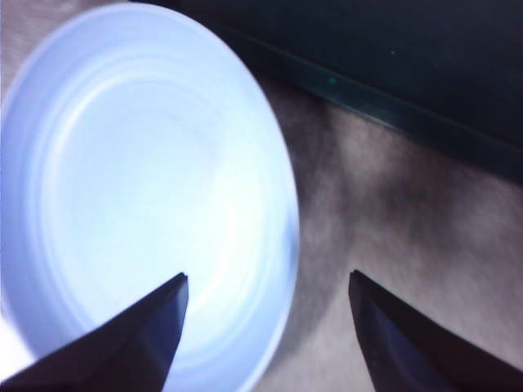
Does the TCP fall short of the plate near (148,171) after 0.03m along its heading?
Yes.

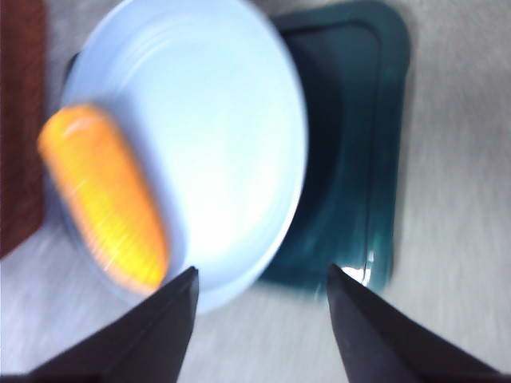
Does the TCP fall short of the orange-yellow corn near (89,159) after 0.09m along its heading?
Yes.

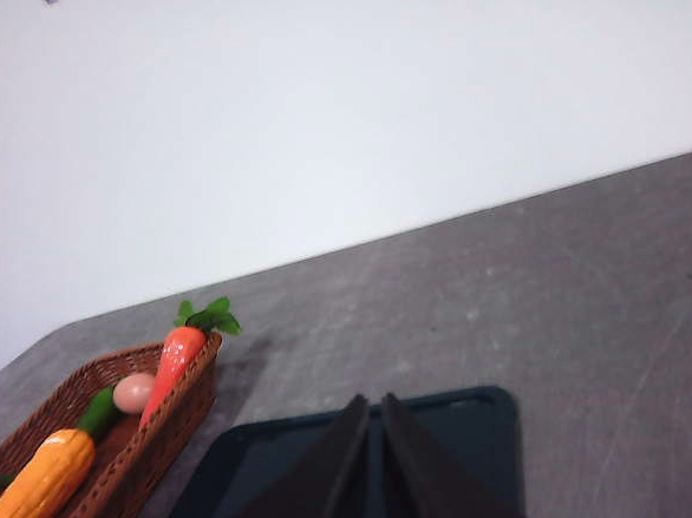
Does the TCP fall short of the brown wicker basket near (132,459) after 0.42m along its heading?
No.

